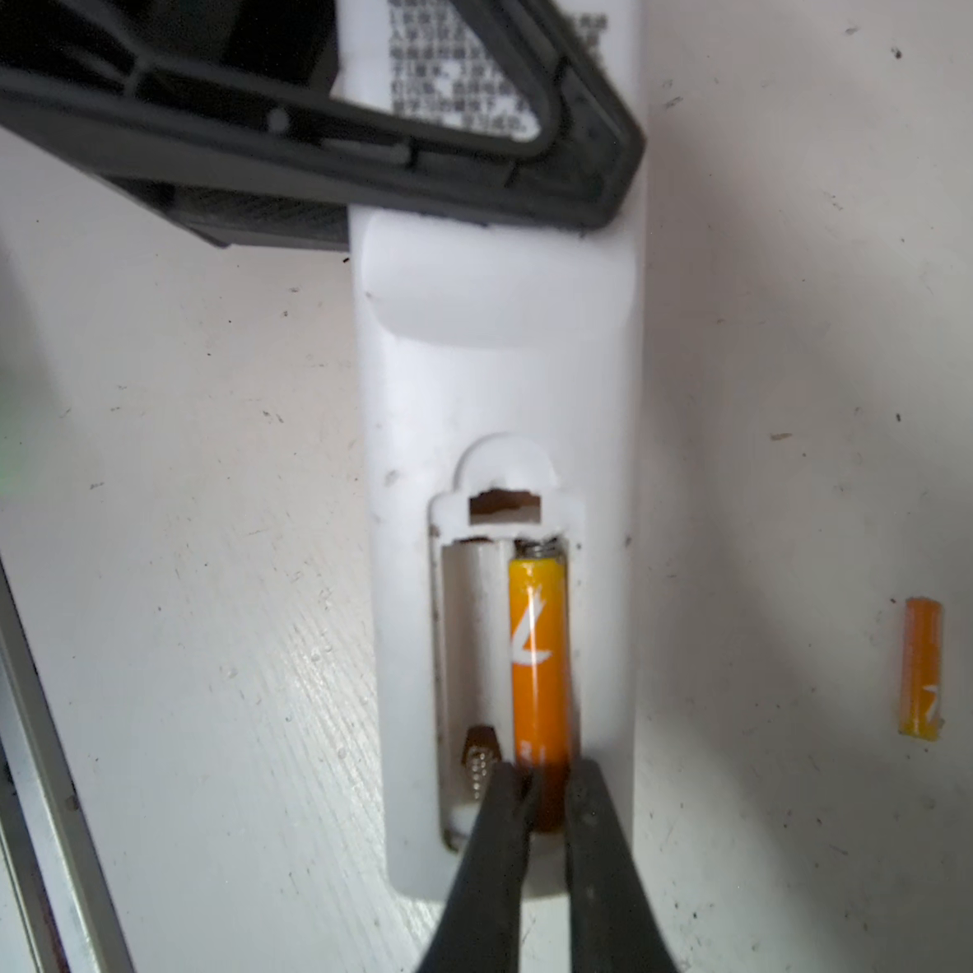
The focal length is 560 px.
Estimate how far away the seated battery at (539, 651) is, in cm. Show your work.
Physical span ≈ 4.6 cm
Edge pixels: (536, 542), (545, 832)
Span in the image = √((545 − 536)² + (832 − 542)²) = 290 px
Distance = focal length × physical span ÷ span in the image = 560 × 4.6 ÷ 290 = 8.9 cm
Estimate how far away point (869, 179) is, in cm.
24.5
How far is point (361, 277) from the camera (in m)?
0.09
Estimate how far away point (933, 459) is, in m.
0.21
